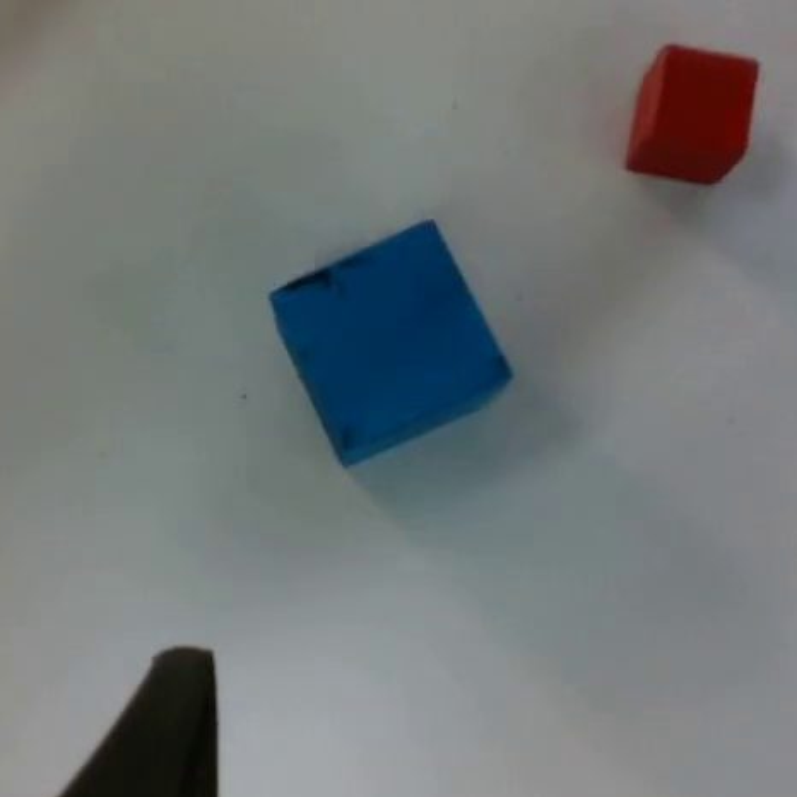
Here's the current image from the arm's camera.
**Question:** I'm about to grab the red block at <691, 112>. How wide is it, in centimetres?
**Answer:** Just about 3.4 cm.

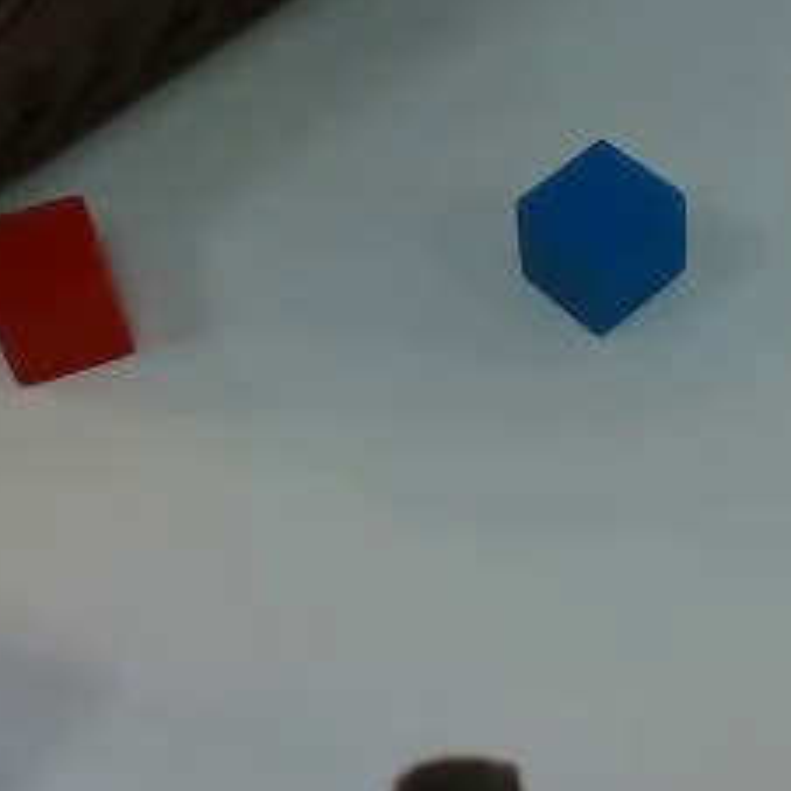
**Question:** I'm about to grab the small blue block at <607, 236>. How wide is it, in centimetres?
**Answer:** Just about 4.1 cm.

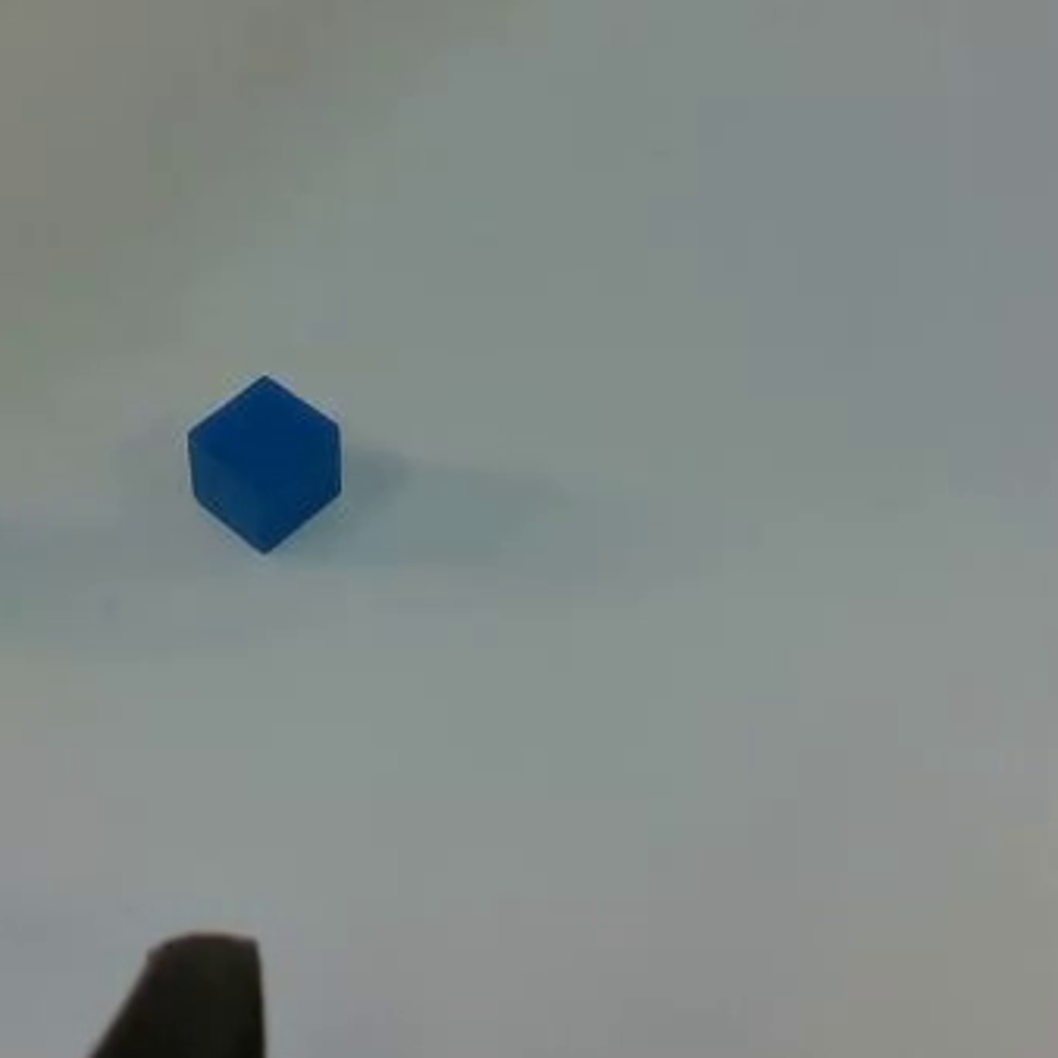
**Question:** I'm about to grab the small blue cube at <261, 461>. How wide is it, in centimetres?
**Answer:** Just about 4.1 cm.

